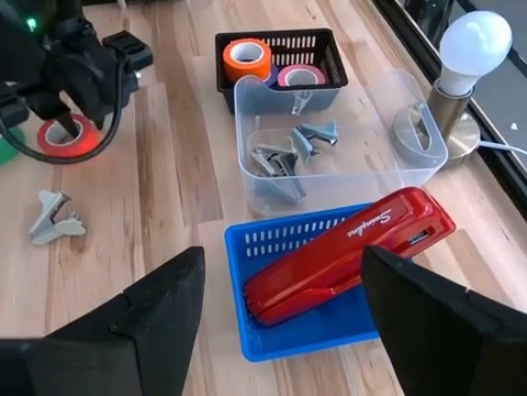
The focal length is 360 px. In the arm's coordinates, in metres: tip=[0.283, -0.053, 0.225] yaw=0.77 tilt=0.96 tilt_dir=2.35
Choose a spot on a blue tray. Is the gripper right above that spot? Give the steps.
Blue tray: pixel (334, 325)
Spot straight below the gripper: (276, 361)
Offset right in the image ≈ 0.055 m
Offset up in the image ≈ 0.040 m
Image right, in the arm's axes = (cos(yaw), sin(yaw)) = (cos(0.77), sin(0.77)) = (0.718, 0.696)
Image up, in the arm's axes = (-sin(yaw), cos(yaw)) = (-0.696, 0.718)
Move = offset right × image right + offset up × image up = 0.055 × (0.718, 0.696) + 0.040 × (-0.696, 0.718) = (0.012, 0.067) m
Goal = tip + move = (0.283, -0.053) + (0.012, 0.067) = (0.295, 0.014) m
Length of the move = √(0.012² + 0.067²) = 0.068 m
Lined up (within 0.02 m)? 0.068 ≥ 0.02, so no
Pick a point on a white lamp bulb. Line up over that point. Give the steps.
White lamp bulb: pixel (475, 42)
Spot straight below the gripper: (276, 361)
Offset right in the image ≈ 0.186 m
Offset up in the image ≈ 0.250 m
Image right, in the arm's axes = (cos(yaw), sin(yaw)) = (cos(0.77), sin(0.77)) = (0.718, 0.696)
Image up, in the arm's axes = (-sin(yaw), cos(yaw)) = (-0.696, 0.718)
Move = offset right × image right + offset up × image up = 0.186 × (0.718, 0.696) + 0.250 × (-0.696, 0.718) = (-0.040, 0.309) m
Goal = tip + move = (0.283, -0.053) + (-0.040, 0.309) = (0.243, 0.256) m
Length of the move = √((-0.040)² + 0.309²) = 0.312 m
Lined up before moving (within 0.02 m)? 0.312 ≥ 0.02, so no
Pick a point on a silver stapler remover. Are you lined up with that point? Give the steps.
Silver stapler remover: pixel (46, 230)
Spot straight below the gripper: (276, 361)
Offset right in the image ≈ -0.228 m
Offset up in the image ≈ 0.129 m
Image right, in the arm's axes = (cos(yaw), sin(yaw)) = (cos(0.77), sin(0.77)) = (0.718, 0.696)
Image up, in the arm's axes = (-sin(yaw), cos(yaw)) = (-0.696, 0.718)
Move = offset right × image right + offset up × image up = -0.228 × (0.718, 0.696) + 0.129 × (-0.696, 0.718) = (-0.253, -0.066) m
Goal = tip + move = (0.283, -0.053) + (-0.253, -0.066) = (0.030, -0.119) m
Length of the move = √((-0.253)² + (-0.066)²) = 0.261 m
Lined up (within 0.02 m)? 0.261 ≥ 0.02, so no
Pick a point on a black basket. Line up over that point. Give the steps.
Black basket: pixel (303, 47)
Spot straight below the gripper: (276, 361)
Offset right in the image ≈ 0.051 m
Offset up in the image ≈ 0.400 m
Image right, in the arm's axes = (cos(yaw), sin(yaw)) = (cos(0.77), sin(0.77)) = (0.718, 0.696)
Image up, in the arm's axes = (-sin(yaw), cos(yaw)) = (-0.696, 0.718)
Move = offset right × image right + offset up × image up = 0.051 × (0.718, 0.696) + 0.400 × (-0.696, 0.718) = (-0.242, 0.323) m
Goal = tip + move = (0.283, -0.053) + (-0.242, 0.323) = (0.041, 0.270) m
Length of the move = √((-0.242)² + 0.323²) = 0.404 m
Lined up before moving (within 0.02 m)? 0.404 ≥ 0.02, so no
